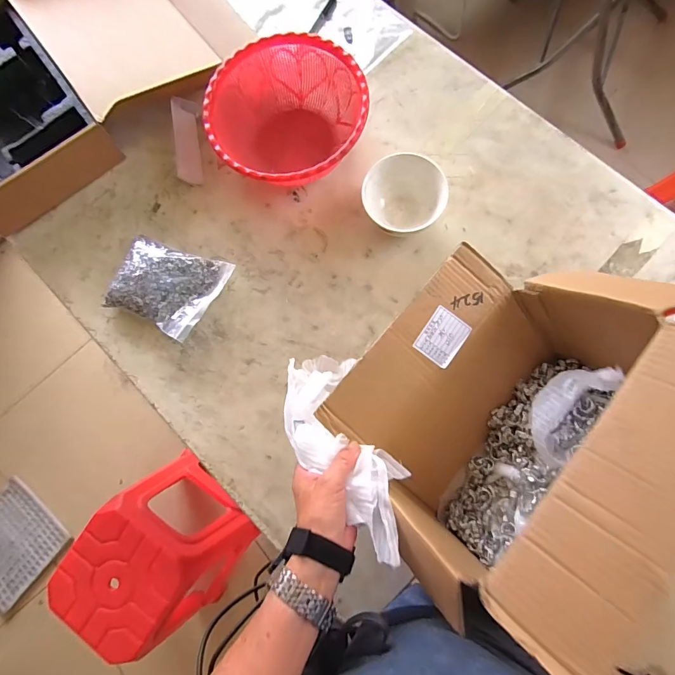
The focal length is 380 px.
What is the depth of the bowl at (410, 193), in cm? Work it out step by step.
Edge pixels: (361, 193), (449, 193)
Physical size: about 13.8 cm
Size in the image = 449 - 361 = 88 px
Distance from the camera = focal length * physical size / size in the image = 380 * 13.8 / 88 = 59.6 cm
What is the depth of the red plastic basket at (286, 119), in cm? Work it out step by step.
Edge pixels: (202, 107), (369, 107)
Physical size: about 27.4 cm
Size in the image = 369 - 202 = 167 px
Distance from the camera = focal length * physical size / size in the image = 380 * 27.4 / 167 = 62.3 cm
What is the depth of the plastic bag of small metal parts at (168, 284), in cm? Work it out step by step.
Edge pixels: (122, 262), (210, 305)
Physical size: about 16.1 cm
Size in the image = sqrt((210 - 122)^2 + (305 - 262)^2) = 98 px
Distance from the camera = focal length * physical size / size in the image = 380 * 16.1 / 98 = 62.4 cm
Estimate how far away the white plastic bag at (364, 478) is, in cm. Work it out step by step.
Edge pixels: (294, 359), (393, 567)
Physical size: about 26.1 cm
Size in the image = sqrt((393 - 294)^2 + (567 - 359)^2) = 230 px
Distance from the camera = focal length * physical size / size in the image = 380 * 26.1 / 230 = 43.1 cm
